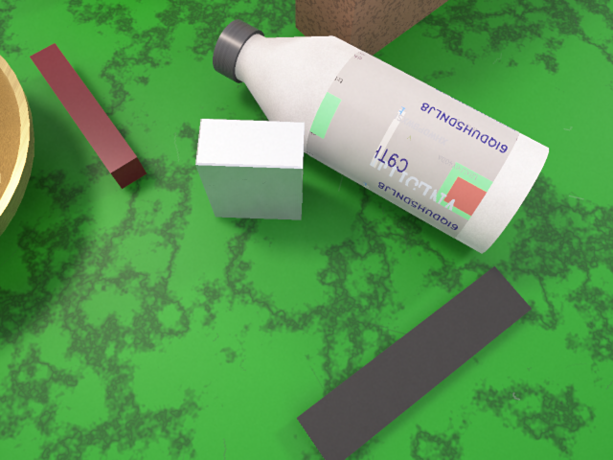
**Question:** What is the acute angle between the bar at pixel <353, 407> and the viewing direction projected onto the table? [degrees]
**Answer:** 51 deg.

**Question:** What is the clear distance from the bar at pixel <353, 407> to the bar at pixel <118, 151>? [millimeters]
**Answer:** 152 mm.

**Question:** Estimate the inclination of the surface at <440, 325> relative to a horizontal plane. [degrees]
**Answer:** 0 deg.

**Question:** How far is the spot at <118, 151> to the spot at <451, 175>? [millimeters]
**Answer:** 168 mm.

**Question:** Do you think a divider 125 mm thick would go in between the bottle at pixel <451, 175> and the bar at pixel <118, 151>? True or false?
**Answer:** False.

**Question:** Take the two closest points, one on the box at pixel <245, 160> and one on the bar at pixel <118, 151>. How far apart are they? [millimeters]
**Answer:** 40 mm.

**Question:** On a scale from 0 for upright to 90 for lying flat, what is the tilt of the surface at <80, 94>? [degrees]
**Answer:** 90 deg.

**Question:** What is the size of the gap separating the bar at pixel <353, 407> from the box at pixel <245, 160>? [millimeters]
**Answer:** 80 mm.

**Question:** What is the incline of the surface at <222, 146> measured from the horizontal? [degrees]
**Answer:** 0 deg.

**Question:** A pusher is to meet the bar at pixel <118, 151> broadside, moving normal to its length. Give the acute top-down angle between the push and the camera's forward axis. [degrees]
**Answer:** 53 deg.

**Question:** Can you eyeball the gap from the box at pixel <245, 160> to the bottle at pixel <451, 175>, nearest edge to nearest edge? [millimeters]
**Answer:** 5 mm.

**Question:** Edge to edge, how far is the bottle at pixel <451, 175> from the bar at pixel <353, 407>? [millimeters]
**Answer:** 11 mm.

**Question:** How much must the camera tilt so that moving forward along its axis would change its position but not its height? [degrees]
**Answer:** 70 deg.

